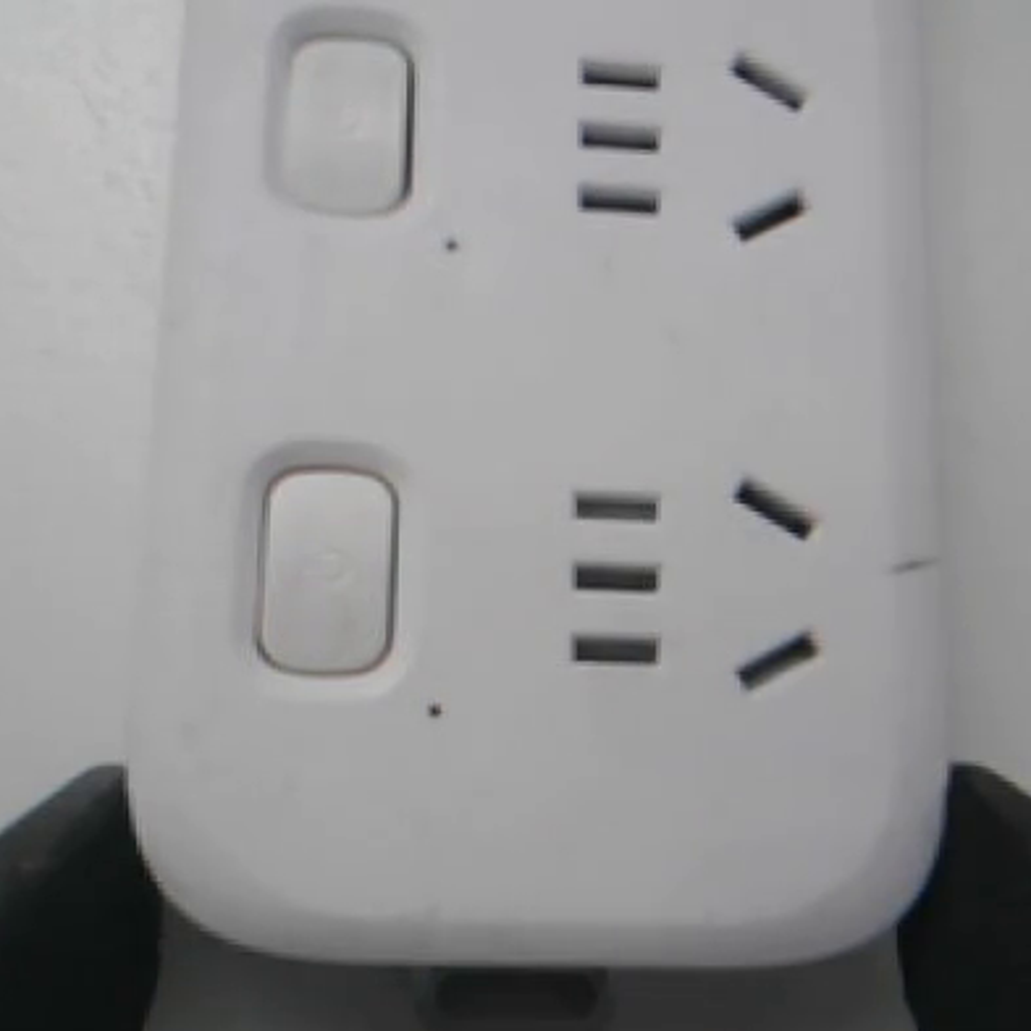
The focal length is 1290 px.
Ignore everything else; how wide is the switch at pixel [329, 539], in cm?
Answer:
approximately 1.1 cm
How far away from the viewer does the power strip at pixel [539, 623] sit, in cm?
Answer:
approximately 11.0 cm
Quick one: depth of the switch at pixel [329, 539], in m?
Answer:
approximately 0.110 m
